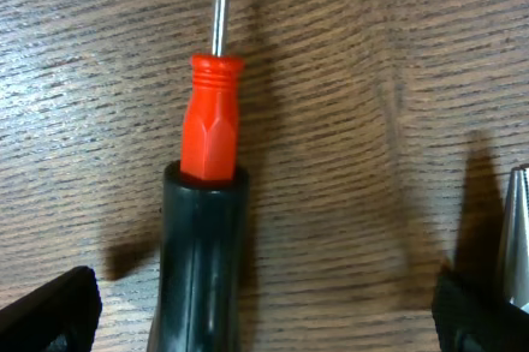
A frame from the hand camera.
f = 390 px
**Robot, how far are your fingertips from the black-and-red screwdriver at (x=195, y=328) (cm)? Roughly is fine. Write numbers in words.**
Two centimetres.

